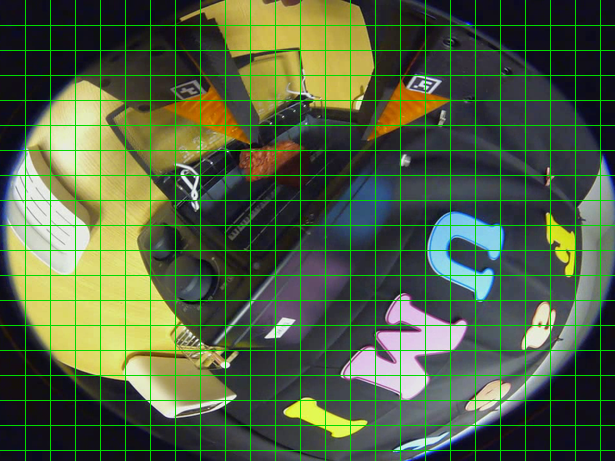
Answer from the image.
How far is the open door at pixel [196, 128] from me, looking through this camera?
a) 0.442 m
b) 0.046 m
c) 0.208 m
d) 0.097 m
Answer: c
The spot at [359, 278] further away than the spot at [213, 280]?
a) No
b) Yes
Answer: b
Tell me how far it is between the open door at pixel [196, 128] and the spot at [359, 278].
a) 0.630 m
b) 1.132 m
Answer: a
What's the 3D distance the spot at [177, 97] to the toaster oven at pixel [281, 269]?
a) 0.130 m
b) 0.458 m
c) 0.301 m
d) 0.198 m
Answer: a
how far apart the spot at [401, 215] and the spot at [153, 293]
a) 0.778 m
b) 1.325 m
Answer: a
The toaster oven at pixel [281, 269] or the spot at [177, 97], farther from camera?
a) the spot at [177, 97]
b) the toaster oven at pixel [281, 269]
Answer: b
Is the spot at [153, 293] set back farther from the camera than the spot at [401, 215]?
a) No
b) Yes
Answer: a
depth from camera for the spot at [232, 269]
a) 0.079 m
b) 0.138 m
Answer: b
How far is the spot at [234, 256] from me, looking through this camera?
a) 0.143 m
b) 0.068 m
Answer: a
